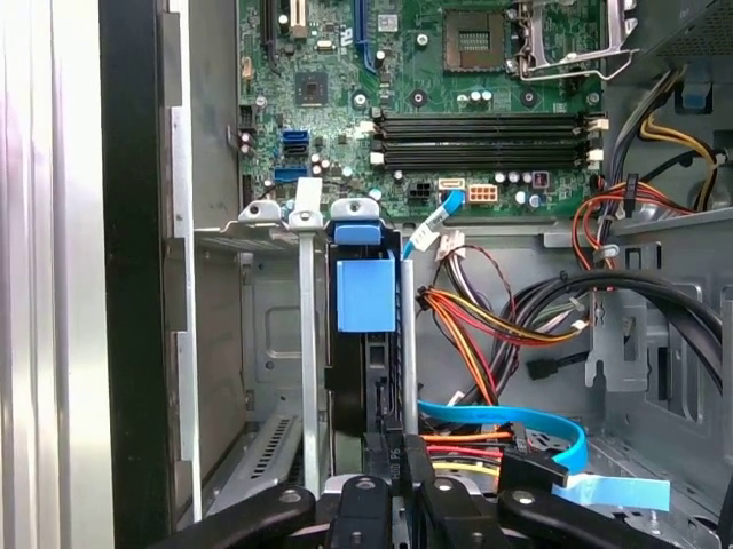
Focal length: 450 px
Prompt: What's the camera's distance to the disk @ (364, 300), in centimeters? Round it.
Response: 17

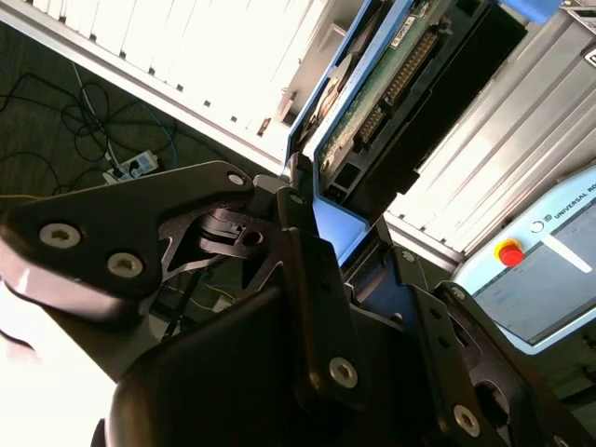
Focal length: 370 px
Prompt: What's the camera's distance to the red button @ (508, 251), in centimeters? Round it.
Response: 50

